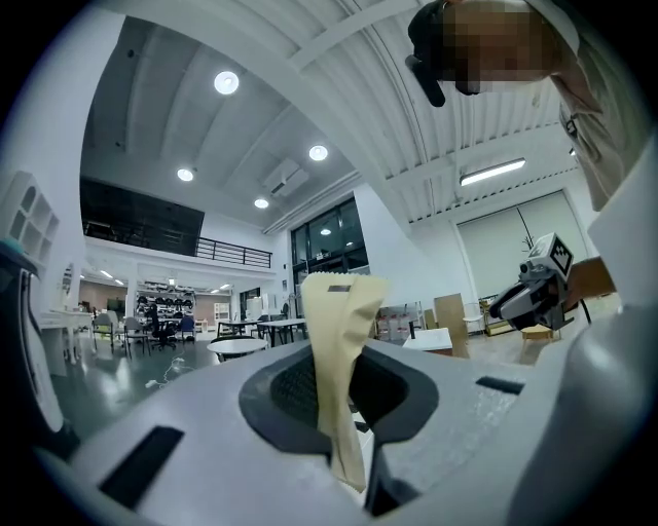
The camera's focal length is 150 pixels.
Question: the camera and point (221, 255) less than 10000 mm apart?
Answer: yep

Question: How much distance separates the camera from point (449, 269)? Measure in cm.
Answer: Looks like 310.3 cm.

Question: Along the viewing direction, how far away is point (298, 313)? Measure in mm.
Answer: Somewhere near 6016 mm.

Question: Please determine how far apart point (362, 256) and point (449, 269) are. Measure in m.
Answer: About 2.555 m.

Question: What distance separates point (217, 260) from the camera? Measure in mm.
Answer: Point (217, 260) sits about 5014 mm away.

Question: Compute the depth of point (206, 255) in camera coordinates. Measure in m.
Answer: 5.121 m or so.

